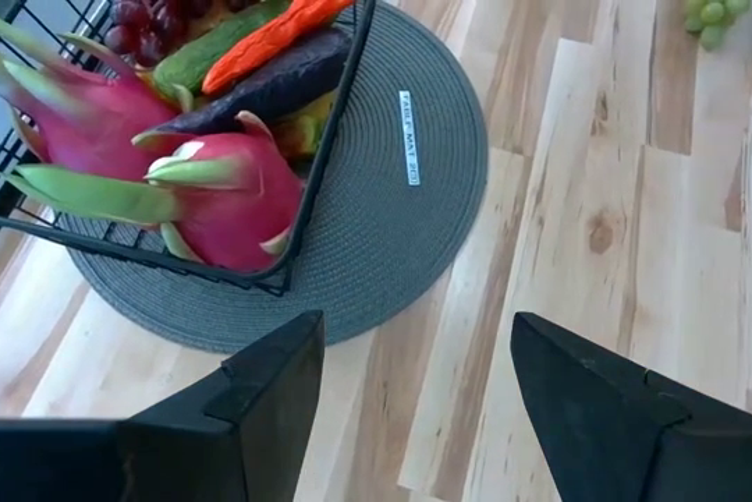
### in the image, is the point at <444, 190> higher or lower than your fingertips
Higher.

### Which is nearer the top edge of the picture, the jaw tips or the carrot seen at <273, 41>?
The carrot seen at <273, 41>.

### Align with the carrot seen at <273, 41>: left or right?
Left.

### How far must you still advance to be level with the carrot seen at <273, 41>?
Around 9.5 in.

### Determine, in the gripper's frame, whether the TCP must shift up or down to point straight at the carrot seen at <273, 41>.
Up.

